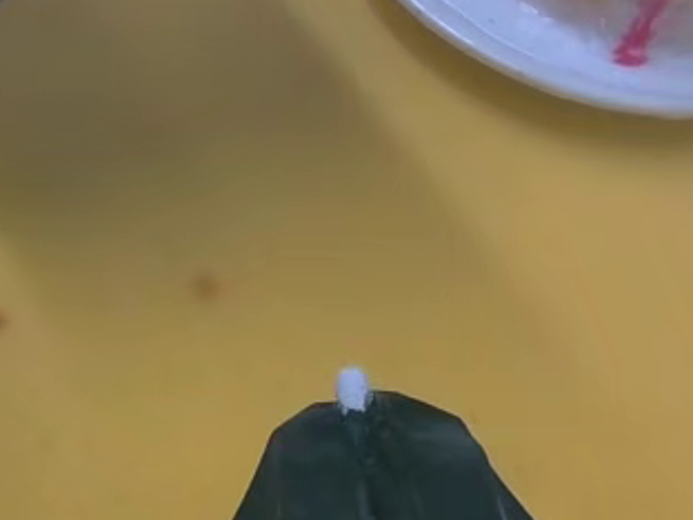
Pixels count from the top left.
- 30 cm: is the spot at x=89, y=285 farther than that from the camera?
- No
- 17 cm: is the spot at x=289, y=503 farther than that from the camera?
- No
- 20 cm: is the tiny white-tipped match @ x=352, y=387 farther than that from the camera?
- No
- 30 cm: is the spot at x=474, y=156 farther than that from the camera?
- No
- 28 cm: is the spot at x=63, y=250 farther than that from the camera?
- No
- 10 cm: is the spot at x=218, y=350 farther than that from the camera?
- Yes
